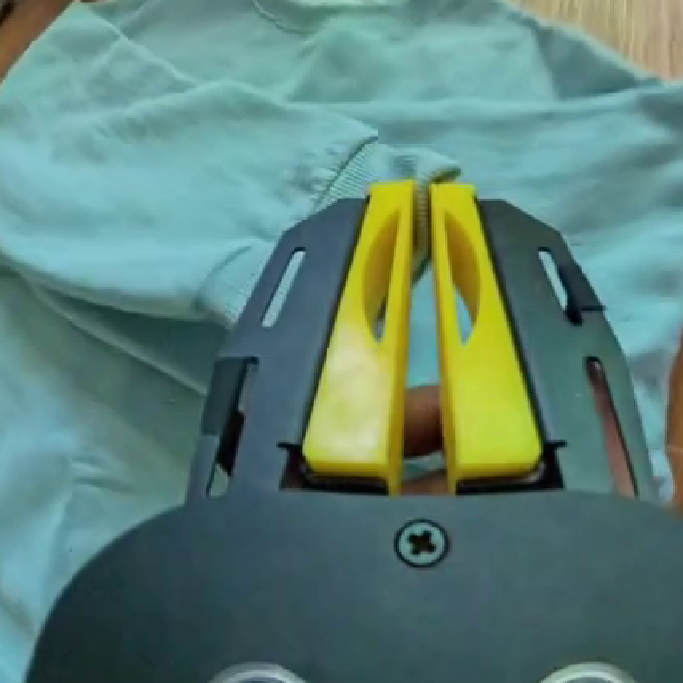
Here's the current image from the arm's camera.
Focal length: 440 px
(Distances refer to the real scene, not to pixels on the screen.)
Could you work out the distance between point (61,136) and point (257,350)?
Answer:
~28.2 centimetres
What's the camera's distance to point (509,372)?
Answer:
~7.2 centimetres
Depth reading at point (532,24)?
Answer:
~21.9 centimetres
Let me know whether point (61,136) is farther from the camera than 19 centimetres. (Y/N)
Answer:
Y
